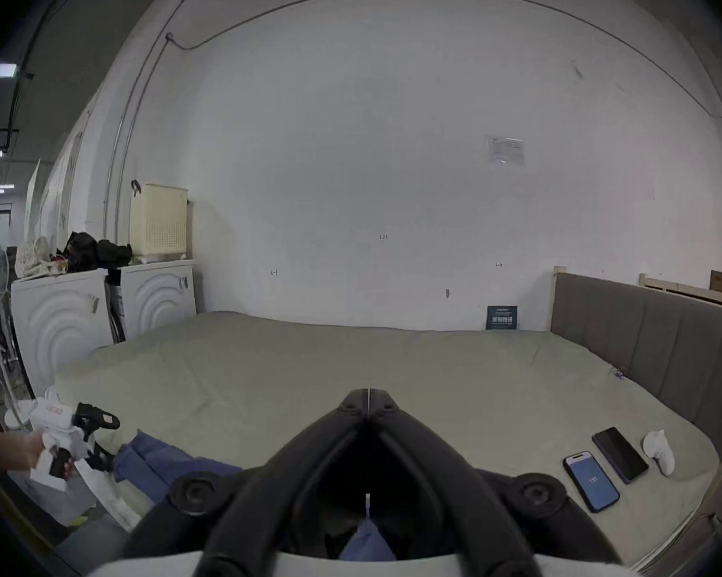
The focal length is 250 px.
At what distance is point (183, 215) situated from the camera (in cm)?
136.8

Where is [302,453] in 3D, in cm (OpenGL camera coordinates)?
(-1.8, -5.1, -6.4)

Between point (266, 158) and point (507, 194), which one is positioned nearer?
point (507, 194)

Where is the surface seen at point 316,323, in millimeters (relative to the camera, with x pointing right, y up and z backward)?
(-253, -200, -1378)

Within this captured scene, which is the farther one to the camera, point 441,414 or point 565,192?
point 565,192

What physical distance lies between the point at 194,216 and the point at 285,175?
2.613 ft

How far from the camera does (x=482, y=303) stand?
46.67 inches

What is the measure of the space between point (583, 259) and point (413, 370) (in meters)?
1.214

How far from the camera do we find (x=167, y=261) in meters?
1.297

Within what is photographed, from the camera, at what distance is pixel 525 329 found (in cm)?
114.7

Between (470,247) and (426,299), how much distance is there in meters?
0.351

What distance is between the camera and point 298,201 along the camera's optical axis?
130.1 cm

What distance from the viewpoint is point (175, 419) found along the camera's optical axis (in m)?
0.423

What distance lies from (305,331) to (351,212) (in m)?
0.654

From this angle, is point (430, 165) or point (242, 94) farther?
point (242, 94)

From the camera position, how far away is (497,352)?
2.773ft

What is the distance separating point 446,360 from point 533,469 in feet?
1.723

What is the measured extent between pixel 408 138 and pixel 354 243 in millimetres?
645

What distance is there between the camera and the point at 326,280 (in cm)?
133.1

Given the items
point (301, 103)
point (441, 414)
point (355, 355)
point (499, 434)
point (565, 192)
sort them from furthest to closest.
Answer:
point (301, 103) → point (565, 192) → point (355, 355) → point (441, 414) → point (499, 434)

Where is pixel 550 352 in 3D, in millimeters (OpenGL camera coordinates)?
(740, -257, -755)

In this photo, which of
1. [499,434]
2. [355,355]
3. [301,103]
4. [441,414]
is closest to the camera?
[499,434]

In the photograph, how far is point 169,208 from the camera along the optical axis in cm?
124.2
